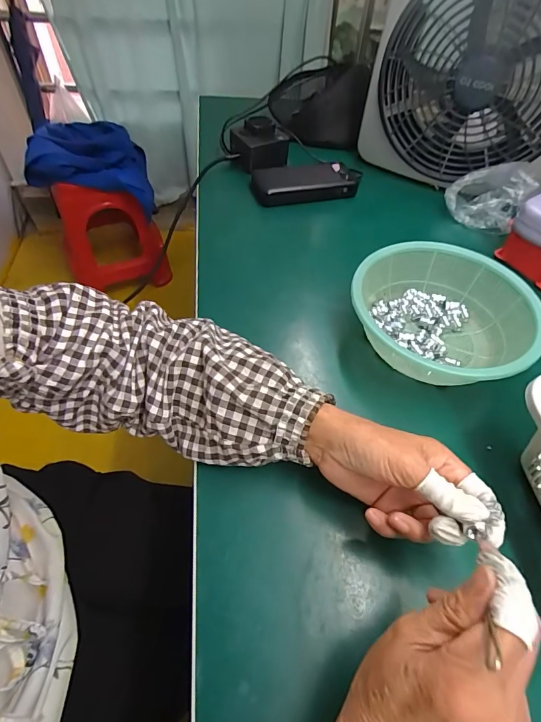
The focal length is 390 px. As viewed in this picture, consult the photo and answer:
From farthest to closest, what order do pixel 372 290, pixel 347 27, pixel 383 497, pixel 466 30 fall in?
pixel 347 27, pixel 466 30, pixel 372 290, pixel 383 497

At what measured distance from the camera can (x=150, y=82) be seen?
5.158 ft

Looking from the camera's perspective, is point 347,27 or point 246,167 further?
point 347,27

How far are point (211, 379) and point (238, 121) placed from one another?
552 mm

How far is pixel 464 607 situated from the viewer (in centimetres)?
18.1

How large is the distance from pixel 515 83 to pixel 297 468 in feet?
1.890

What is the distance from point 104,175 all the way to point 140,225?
7.86 inches

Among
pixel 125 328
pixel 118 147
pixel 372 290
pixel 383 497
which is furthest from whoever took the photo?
pixel 118 147

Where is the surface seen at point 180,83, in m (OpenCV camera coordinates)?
(-0.357, -1.101, 1.548)

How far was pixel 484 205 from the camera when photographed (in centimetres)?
58.1

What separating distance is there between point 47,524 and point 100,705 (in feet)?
0.930

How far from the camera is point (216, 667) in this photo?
0.836 feet

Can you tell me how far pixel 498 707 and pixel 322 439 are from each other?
0.547 ft

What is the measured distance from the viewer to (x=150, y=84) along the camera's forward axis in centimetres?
158.0

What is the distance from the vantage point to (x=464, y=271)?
1.489 ft

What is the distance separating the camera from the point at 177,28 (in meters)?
1.472

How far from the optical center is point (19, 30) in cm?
140.0

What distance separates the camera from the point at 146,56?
1.495 m

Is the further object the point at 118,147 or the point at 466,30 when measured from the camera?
the point at 118,147

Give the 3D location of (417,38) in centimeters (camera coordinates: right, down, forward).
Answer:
(20.5, -45.0, 54.5)

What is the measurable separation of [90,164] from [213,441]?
1.407 meters

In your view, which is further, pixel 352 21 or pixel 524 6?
pixel 352 21

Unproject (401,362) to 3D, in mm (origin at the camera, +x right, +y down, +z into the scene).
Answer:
(138, 2, 410)
